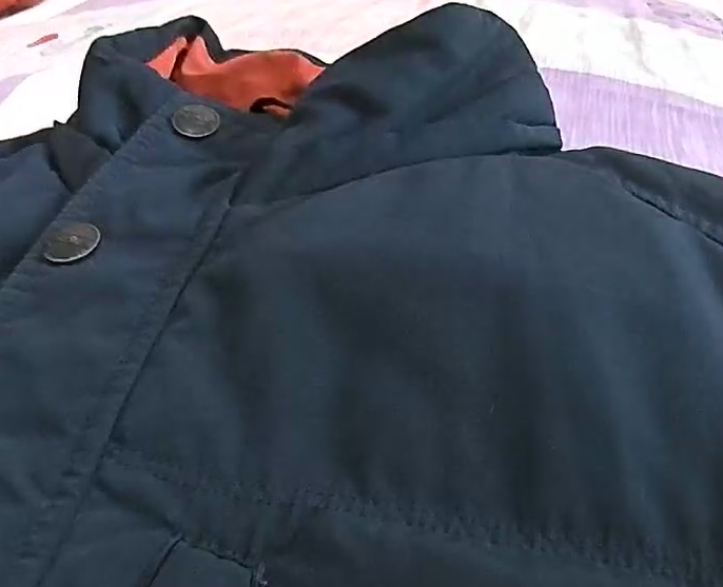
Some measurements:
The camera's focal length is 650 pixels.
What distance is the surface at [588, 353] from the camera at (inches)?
5.2 in
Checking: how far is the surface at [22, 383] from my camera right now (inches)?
5.5 in
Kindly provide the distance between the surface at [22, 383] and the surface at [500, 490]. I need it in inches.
4.4 in
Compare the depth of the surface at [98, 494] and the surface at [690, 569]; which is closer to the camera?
the surface at [690, 569]
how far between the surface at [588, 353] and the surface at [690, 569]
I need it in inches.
2.0 in
